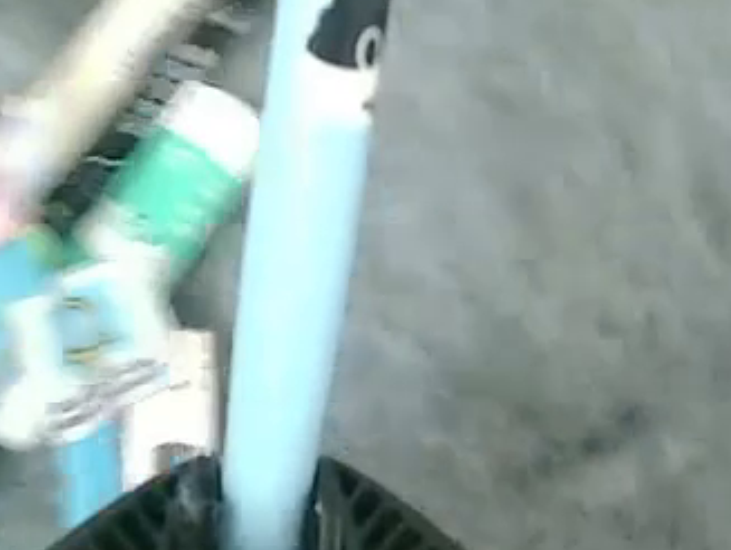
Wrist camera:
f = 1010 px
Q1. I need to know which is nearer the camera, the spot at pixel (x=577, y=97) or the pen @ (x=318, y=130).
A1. The pen @ (x=318, y=130)

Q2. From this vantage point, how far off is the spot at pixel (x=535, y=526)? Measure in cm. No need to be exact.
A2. 23 cm

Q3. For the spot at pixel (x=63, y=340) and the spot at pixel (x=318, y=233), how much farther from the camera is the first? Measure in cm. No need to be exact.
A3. 9 cm

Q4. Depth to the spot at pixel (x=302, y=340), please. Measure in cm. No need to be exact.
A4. 11 cm

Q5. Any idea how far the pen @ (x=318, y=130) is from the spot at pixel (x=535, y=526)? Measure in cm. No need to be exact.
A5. 15 cm

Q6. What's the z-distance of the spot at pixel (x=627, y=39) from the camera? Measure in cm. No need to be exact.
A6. 24 cm

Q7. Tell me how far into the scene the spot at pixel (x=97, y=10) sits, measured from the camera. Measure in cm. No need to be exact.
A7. 21 cm

